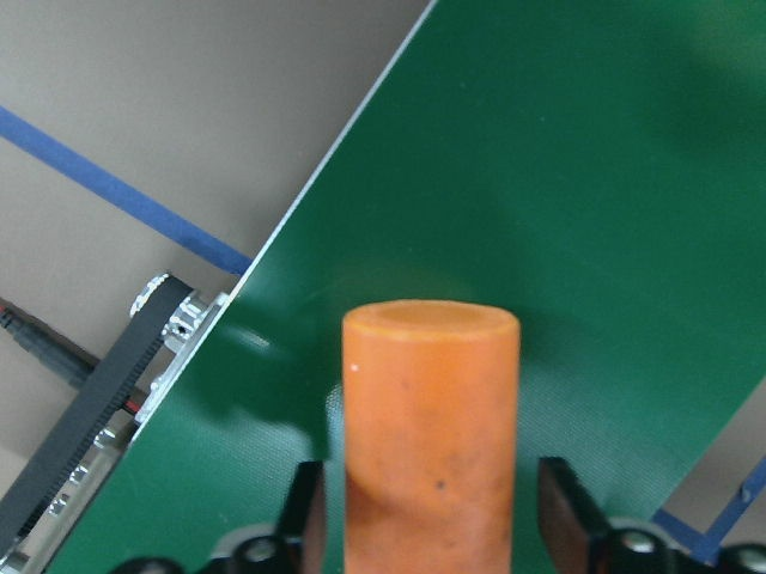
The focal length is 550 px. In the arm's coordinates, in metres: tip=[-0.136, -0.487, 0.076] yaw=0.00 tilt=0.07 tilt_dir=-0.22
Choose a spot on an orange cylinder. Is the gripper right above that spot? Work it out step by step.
Orange cylinder: at (429, 365)
Where the gripper would land: (429, 488)
Gap right in the picture ~ -0.003 m
Gap up in the picture ~ 0.043 m
Picture right, in the arm's axes = (cos(yaw), sin(yaw)) = (cos(0.00), sin(0.00)) = (1.000, 0.000)
Picture up, in the arm's axes = (-sin(yaw), cos(yaw)) = (0.000, 1.000)
Move = gap right * picture right + gap up * picture up = -0.003 * (1.000, 0.000) + 0.043 * (0.000, 1.000) = (-0.003, 0.043) m
Target = tip + move = (-0.136, -0.487) + (-0.003, 0.043) = (-0.139, -0.444) m
Length of the move = sqrt((-0.003)**2 + 0.043**2) = 0.043 m
Lined up (within 0.02 m)? 0.043 >= 0.02, so no
